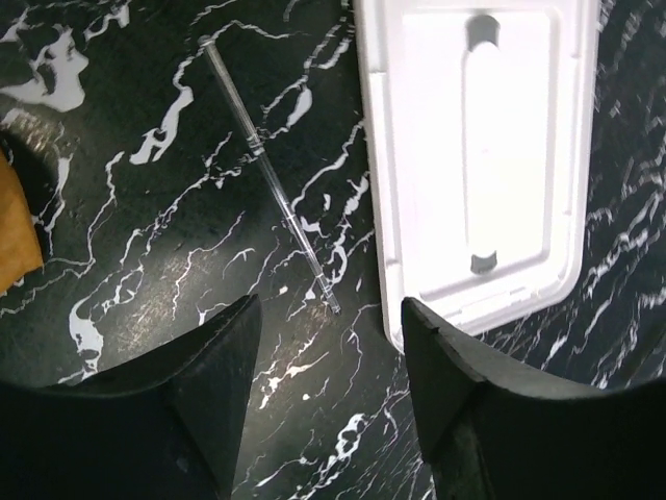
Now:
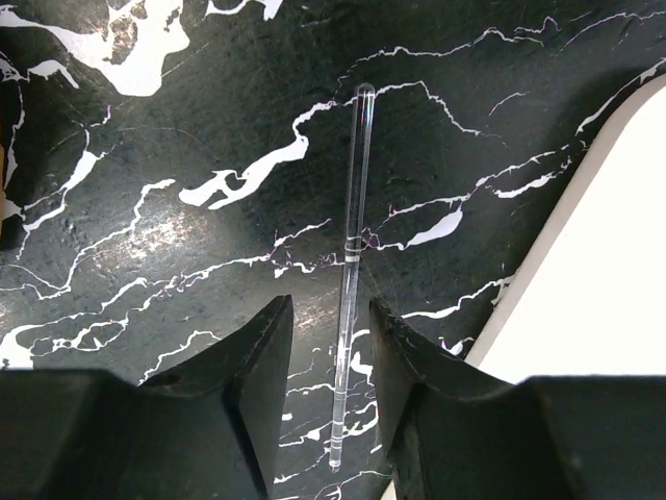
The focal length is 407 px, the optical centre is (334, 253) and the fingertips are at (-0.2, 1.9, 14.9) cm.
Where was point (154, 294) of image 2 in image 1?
[149, 237]
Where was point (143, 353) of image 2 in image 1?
[164, 286]
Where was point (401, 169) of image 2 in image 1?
[254, 79]
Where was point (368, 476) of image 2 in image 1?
[367, 311]
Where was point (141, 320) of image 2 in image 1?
[150, 261]
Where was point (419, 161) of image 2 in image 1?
[263, 69]
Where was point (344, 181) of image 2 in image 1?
[226, 103]
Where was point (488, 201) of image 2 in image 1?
[320, 74]
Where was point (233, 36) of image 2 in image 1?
[111, 45]
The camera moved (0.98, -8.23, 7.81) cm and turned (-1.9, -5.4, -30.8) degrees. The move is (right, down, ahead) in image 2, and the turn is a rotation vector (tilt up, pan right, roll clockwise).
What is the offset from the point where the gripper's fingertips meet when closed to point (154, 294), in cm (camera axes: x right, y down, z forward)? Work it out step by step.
Match in image 1: (149, 237)
Lens distortion: small
With the camera's turn undone = (149, 237) rotated by (1.9, 5.4, 30.8) degrees = (227, 145)
Shift in y = 145 − 294 = -149 px
Pixels from centre = 145 − 253 = -108 px
Depth = (focal length × move down − pixels from centre × move ahead) ÷ shift = (407 × (-8.23) − (-108) × 7.81) ÷ (-149) = (-3349.61 − (-843.48)) ÷ (-149) = -2506.13 ÷ (-149) = 16.8 cm
Right of the camera = (x − centre x) × depth ÷ focal length = (154 − 334) × 16.8 ÷ 407 = -7.4 cm
Down from the camera = (y − centre y) × depth ÷ focal length = (294 − 253) × 16.8 ÷ 407 = 1.7 cm
Offset = (right, down, depth) − fingertips = (-7.4, 1.7, 16.8) − (-0.2, 1.9, 14.9) = (-7.2, -0.2, 1.9) cm
Between the fingers? no
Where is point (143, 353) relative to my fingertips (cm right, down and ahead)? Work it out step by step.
Match in image 1: (164, 286)
Lens distortion: small
With the camera's turn undone = (164, 286) rotated by (1.9, 5.4, 30.8) degrees = (216, 193)
Shift in y = 193 − 353 = -160 px
Pixels from centre = 193 − 253 = -60 px
Depth = (focal length × move down − pixels from centre × move ahead) ÷ shift = (407 × (-8.23) − (-60) × 7.81) ÷ (-160) = (-3349.61 − (-468.6)) ÷ (-160) = -2881.01 ÷ (-160) = 18.0 cm
Right of the camera = (x − centre x) × depth ÷ focal length = (143 − 334) × 18.0 ÷ 407 = -8.4 cm
Down from the camera = (y − centre y) × depth ÷ focal length = (353 − 253) × 18.0 ÷ 407 = 4.4 cm
Offset = (right, down, depth) − fingertips = (-8.4, 4.4, 18.0) − (-0.2, 1.9, 14.9) = (-8.2, 2.5, 3.1) cm
Between the fingers? no
